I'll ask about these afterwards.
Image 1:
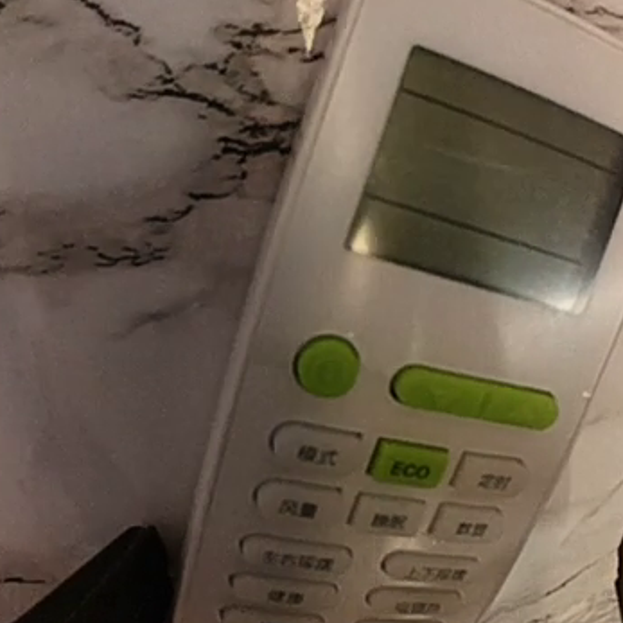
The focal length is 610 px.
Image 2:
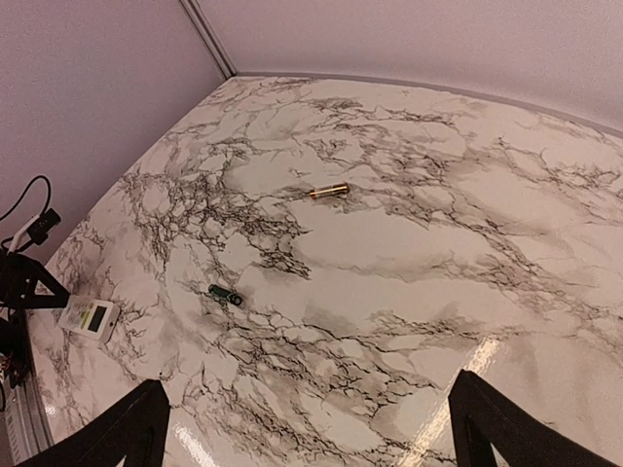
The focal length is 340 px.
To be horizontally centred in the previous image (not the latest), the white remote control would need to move left.
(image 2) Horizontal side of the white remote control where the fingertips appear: right
